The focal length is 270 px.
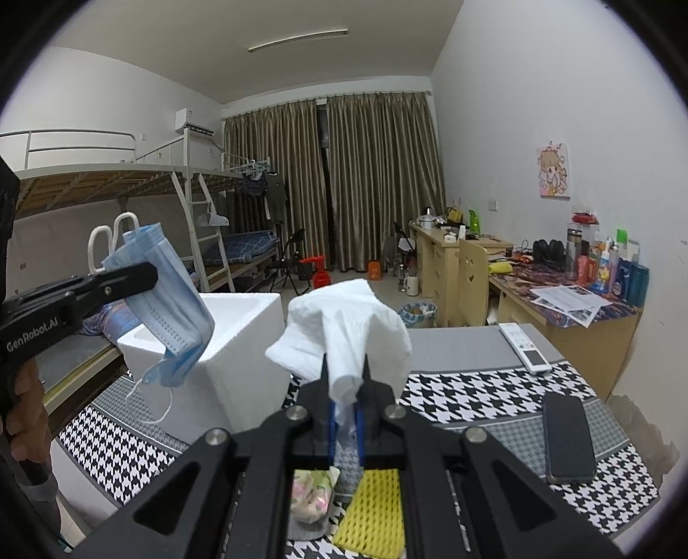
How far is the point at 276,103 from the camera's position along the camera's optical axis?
3304 millimetres

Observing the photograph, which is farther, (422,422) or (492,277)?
(492,277)

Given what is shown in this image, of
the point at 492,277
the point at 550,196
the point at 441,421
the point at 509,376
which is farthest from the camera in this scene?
the point at 550,196

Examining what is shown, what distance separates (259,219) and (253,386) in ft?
13.206

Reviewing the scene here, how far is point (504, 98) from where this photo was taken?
4.171 ft

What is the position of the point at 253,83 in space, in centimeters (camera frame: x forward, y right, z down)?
(291.3, -139.1, -321.0)

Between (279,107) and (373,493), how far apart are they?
4519 mm

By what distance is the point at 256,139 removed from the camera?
3.492 meters

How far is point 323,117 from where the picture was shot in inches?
134.77

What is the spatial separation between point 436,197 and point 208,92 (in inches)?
154.81

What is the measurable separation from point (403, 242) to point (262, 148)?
8.558ft

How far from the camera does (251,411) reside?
272 millimetres

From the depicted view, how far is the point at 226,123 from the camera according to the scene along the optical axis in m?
3.456

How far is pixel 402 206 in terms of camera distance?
3646mm

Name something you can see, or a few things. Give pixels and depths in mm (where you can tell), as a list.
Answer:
- houndstooth tablecloth (473,395): 350 mm
- yellow mesh sponge (370,512)
- white remote (525,348): 415 mm
- crumpled white tissue (348,327)
- mask (172,301): 151 mm
- black phone (568,439)

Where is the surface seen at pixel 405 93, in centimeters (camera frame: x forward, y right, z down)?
(305.9, 92.7, -301.6)

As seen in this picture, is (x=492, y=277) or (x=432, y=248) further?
(x=432, y=248)

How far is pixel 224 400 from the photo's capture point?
225 mm
